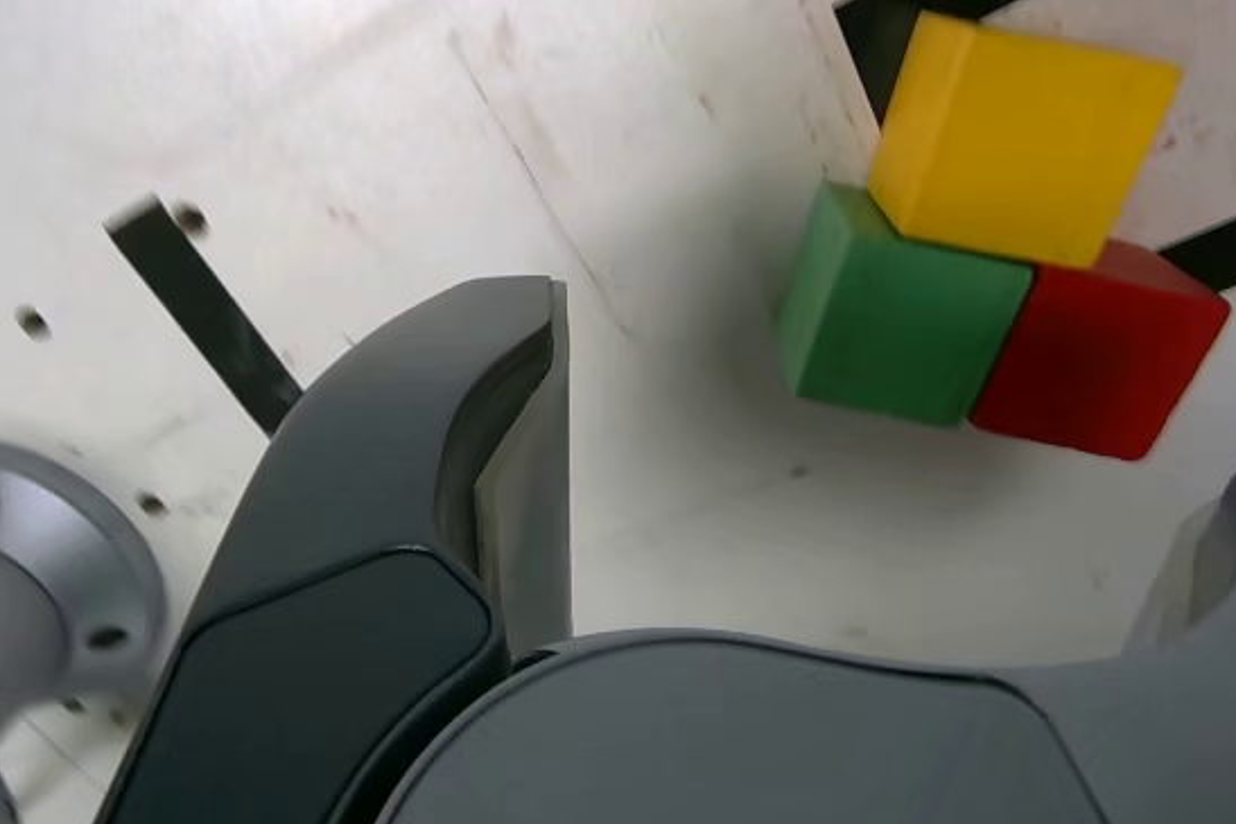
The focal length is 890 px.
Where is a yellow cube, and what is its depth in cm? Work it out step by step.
Position in the image: (1017, 138)
Edges: (886, 117), (1140, 171)
Size in the image = sqrt((1140 - 886)**2 + (171 - 117)**2) = 260 px
Actual size ~ 5.2 cm
Distance from the camera = focal length * actual size / size in the image = 890 * 5.2 / 260 = 17.8 cm
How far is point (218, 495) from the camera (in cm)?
28.8
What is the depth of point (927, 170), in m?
0.179
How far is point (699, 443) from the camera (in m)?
0.255
